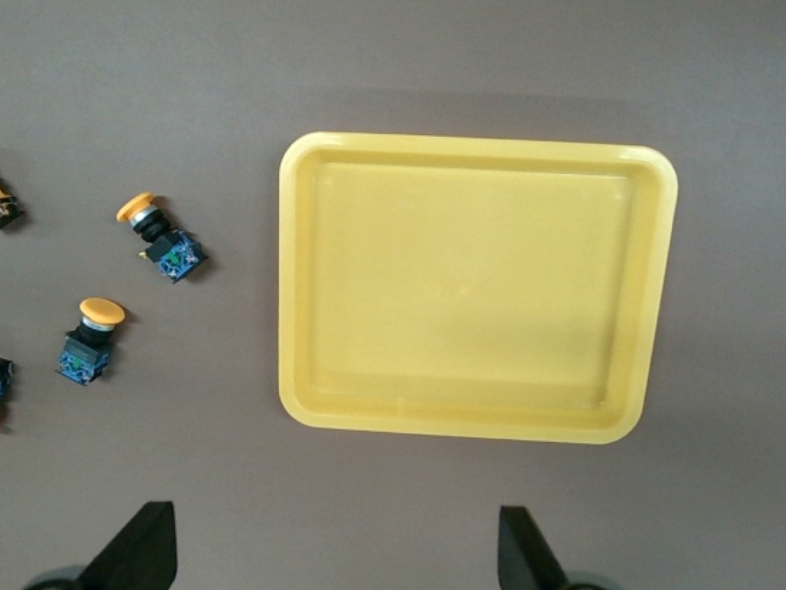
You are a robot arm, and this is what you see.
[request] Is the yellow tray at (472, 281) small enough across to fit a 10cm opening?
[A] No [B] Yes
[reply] A
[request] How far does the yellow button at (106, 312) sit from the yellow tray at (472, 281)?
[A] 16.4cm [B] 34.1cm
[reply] B
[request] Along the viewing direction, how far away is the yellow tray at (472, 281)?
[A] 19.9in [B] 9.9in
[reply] A
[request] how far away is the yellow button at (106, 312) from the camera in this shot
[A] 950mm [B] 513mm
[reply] B
